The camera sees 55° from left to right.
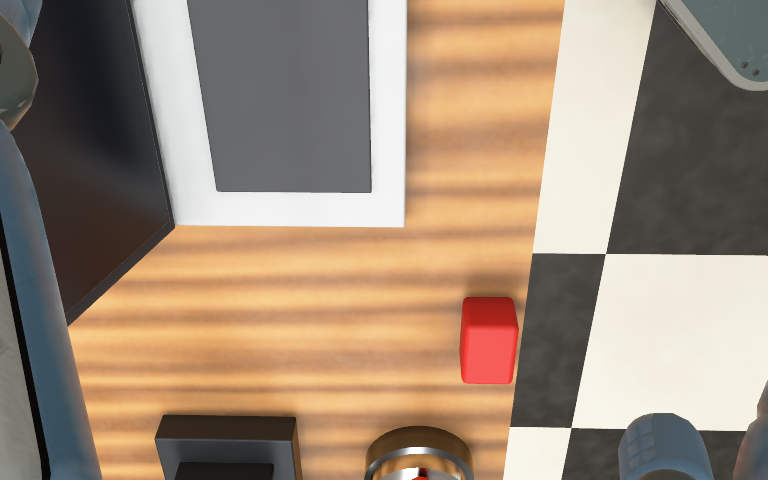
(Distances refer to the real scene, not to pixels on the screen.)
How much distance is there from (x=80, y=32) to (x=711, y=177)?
1.214 m

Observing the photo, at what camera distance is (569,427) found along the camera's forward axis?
1722 millimetres

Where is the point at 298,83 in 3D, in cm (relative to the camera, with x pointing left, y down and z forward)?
(5.3, -9.8, 45.8)

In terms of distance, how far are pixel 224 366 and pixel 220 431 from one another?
62 mm

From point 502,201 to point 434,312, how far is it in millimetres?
113

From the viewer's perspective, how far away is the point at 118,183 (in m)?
0.447

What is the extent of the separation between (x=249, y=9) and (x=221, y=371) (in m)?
0.319

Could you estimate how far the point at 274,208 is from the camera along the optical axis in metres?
0.514

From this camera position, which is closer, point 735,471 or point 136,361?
point 735,471

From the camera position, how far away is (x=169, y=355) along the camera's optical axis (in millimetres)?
616

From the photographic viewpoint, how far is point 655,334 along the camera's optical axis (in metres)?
1.554

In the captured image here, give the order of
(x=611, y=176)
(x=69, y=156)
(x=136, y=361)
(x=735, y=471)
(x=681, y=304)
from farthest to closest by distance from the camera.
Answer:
(x=681, y=304) → (x=611, y=176) → (x=136, y=361) → (x=69, y=156) → (x=735, y=471)

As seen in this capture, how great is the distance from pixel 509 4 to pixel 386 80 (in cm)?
8.7

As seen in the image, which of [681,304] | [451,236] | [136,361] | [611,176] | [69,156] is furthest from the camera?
[681,304]

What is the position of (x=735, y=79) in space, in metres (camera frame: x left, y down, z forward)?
(-0.473, -0.216, 0.988)

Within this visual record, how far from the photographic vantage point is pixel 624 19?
118.4cm

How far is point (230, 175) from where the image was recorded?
496mm

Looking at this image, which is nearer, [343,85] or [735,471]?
[735,471]

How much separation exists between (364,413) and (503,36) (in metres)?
0.352

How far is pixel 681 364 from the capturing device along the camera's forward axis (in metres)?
1.600

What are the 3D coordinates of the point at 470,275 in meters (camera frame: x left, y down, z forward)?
(-0.066, 0.027, 0.560)

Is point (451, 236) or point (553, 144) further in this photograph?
point (553, 144)

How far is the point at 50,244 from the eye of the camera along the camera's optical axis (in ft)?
1.320
